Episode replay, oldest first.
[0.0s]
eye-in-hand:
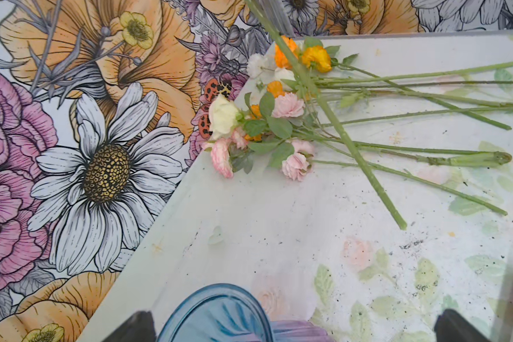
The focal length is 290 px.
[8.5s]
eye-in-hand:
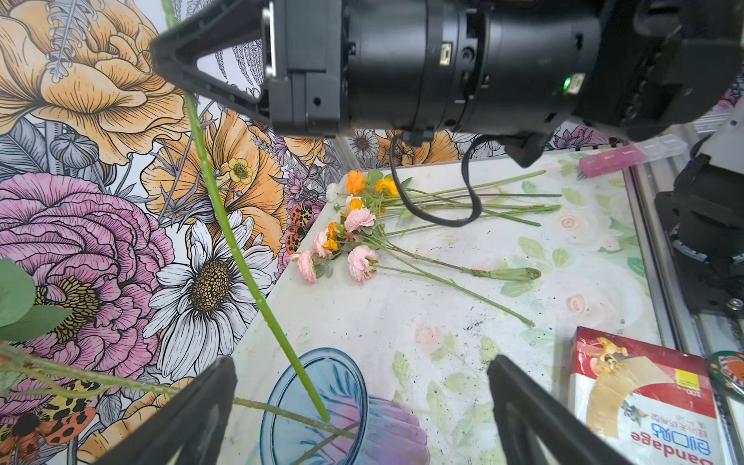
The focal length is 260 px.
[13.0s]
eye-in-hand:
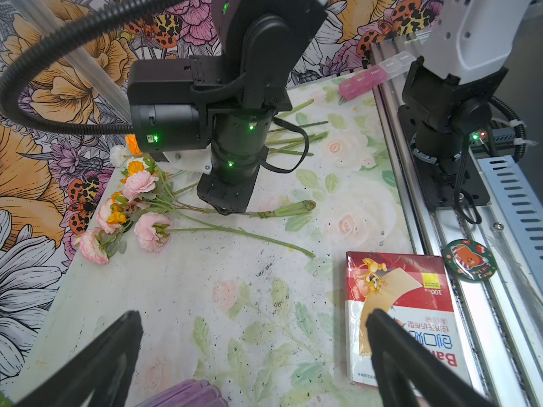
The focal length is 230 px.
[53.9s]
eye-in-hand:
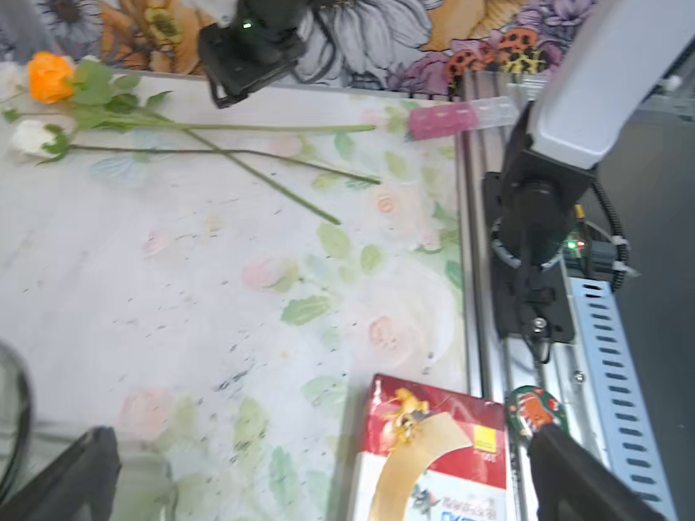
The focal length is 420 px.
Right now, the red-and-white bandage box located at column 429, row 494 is 25.6 cm from the gripper tips.
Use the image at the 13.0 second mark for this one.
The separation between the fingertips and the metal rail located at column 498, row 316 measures 33.0 cm.
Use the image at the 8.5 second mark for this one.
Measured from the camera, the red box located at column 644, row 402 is 26.7 cm away.
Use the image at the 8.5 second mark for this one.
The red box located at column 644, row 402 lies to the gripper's right.
